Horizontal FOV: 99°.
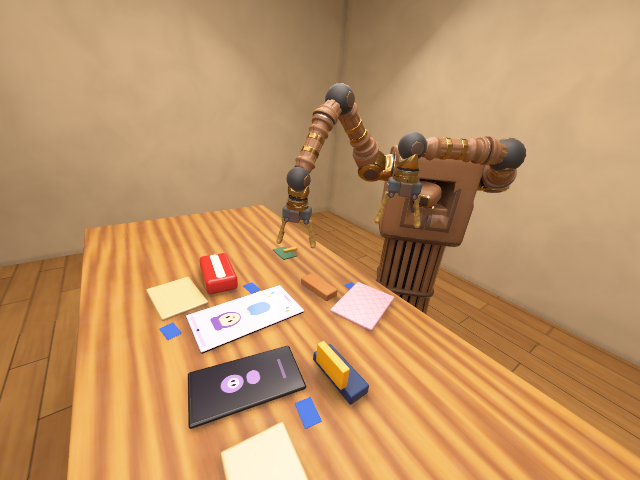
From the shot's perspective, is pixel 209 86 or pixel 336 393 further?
pixel 209 86

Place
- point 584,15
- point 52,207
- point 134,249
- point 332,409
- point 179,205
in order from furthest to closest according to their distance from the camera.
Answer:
1. point 179,205
2. point 52,207
3. point 584,15
4. point 134,249
5. point 332,409

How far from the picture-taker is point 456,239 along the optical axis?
1.105m

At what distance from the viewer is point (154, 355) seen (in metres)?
0.606

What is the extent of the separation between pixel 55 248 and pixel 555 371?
3527 millimetres

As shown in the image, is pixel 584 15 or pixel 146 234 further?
pixel 584 15

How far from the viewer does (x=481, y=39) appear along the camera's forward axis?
6.315 ft

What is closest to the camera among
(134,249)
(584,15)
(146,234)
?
(134,249)

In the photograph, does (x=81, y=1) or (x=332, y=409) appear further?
(x=81, y=1)

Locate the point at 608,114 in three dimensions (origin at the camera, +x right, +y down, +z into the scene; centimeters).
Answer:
(158.4, -68.9, 151.3)

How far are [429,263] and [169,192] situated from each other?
232.8 cm

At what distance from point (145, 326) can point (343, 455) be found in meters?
0.540

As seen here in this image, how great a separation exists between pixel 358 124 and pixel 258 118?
2.091 m

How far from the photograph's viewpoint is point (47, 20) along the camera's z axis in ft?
5.662

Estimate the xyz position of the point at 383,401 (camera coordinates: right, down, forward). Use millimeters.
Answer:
(126, 321, 547)

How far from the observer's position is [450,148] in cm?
70.8

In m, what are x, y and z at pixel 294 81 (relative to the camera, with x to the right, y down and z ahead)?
(-0.258, -1.605, 2.789)

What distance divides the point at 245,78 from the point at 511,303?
2.924m

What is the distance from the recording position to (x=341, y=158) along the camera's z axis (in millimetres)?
3331

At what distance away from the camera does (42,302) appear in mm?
1728

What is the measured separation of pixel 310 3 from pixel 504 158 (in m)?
2.784

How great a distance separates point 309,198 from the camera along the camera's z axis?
11.385ft

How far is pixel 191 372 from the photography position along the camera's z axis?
0.563 metres
